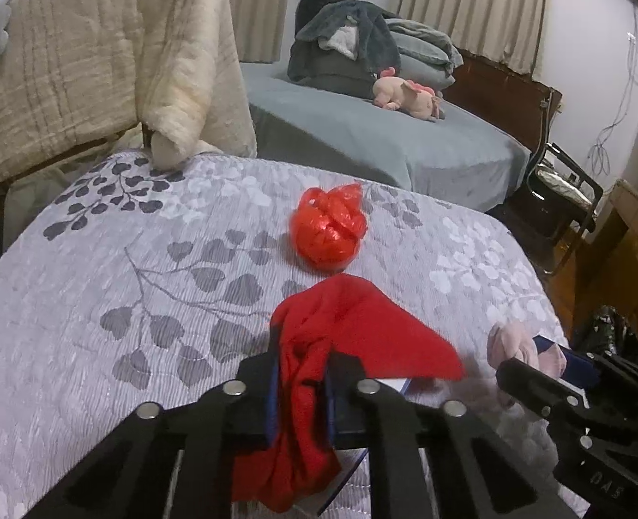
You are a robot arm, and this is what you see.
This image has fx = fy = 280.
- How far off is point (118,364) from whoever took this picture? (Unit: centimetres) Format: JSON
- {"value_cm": 12.3}
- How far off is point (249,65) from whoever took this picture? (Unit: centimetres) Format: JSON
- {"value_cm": 143.2}
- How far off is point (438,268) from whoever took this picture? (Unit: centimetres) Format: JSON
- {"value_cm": 24.4}
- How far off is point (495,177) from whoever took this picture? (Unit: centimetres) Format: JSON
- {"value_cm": 109.8}
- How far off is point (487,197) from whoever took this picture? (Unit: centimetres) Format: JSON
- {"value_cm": 112.9}
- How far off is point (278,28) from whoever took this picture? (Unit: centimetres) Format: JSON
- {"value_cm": 188.9}
